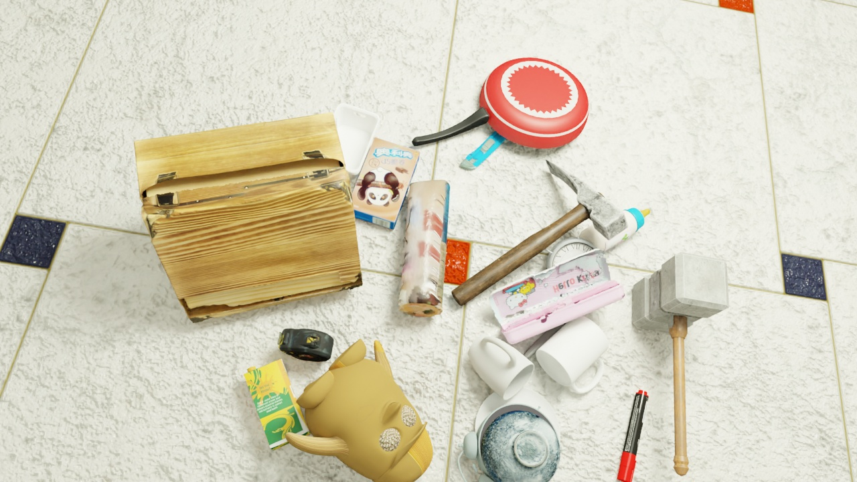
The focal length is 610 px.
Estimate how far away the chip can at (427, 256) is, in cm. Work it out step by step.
Edge pixels: (430, 180), (419, 316)
Actual span across the line of sight ~ 22.7 cm
Span in pixels = sqrt((430 - 419)**2 + (316 - 180)**2) = 136 px
Depth = focal length * actual span / span in pixels = 610 * 22.7 / 136 = 101.8 cm
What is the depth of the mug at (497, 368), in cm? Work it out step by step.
Edge pixels: (474, 343), (523, 387)
Actual span across the line of sight ~ 10.1 cm
Span in pixels = sqrt((523 - 474)**2 + (387 - 343)**2) = 66 px
Depth = focal length * actual span / span in pixels = 610 * 10.1 / 66 = 93.3 cm
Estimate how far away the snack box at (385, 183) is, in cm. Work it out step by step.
Edge pixels: (397, 144), (368, 221)
Actual span across the line of sight ~ 14.4 cm
Span in pixels = sqrt((397 - 368)**2 + (221 - 144)**2) = 82 px
Depth = focal length * actual span / span in pixels = 610 * 14.4 / 82 = 107.1 cm
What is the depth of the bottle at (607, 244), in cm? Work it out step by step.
Edge pixels: (580, 238), (649, 209)
Actual span across the line of sight ~ 13.2 cm
Span in pixels = sqrt((649 - 580)**2 + (238 - 209)**2) = 75 px
Depth = focal length * actual span / span in pixels = 610 * 13.2 / 75 = 107.4 cm
